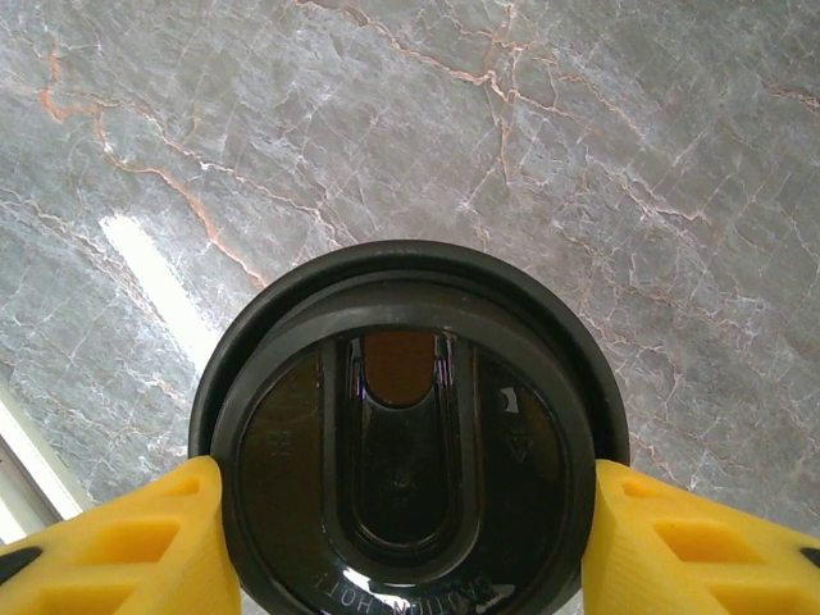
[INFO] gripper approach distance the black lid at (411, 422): 0.4 inches
